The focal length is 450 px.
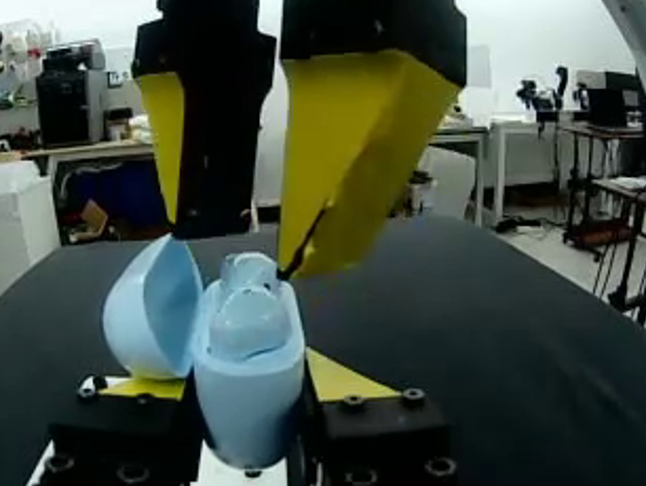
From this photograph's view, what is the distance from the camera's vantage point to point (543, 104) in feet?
8.877

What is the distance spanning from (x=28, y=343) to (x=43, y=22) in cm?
321.1

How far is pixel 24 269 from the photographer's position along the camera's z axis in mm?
1879

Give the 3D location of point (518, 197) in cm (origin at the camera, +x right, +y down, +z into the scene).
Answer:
(164.3, -33.2, 347.0)

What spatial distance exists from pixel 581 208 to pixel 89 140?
336.7 centimetres

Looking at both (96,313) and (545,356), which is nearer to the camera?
(545,356)

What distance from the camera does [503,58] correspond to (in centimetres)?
303.8

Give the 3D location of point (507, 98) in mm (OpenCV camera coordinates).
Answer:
(1448, -1048, 3084)

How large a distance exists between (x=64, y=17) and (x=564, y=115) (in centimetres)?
363.0

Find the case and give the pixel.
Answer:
[231, 334]

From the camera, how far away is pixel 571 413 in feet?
0.913

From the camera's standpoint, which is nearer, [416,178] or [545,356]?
[545,356]

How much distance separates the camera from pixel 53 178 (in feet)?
7.908

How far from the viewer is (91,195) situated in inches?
97.23

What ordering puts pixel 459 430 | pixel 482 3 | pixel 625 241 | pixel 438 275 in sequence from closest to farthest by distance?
pixel 459 430 → pixel 438 275 → pixel 625 241 → pixel 482 3

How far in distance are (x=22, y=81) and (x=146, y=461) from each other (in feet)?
11.514

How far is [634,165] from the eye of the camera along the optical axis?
301.6 centimetres

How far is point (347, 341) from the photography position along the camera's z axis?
40.2 cm
